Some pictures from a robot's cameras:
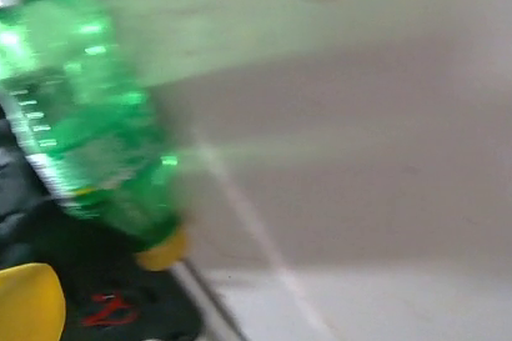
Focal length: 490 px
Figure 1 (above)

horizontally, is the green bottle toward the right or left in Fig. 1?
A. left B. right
A

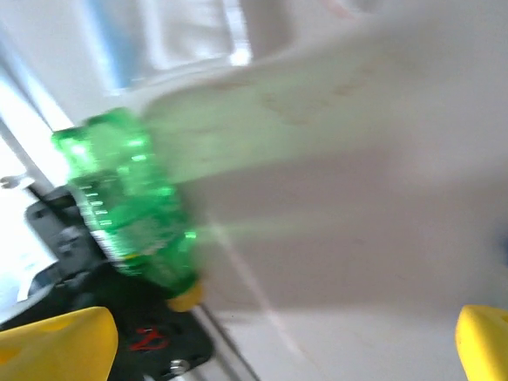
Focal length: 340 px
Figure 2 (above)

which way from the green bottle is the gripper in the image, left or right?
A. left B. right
B

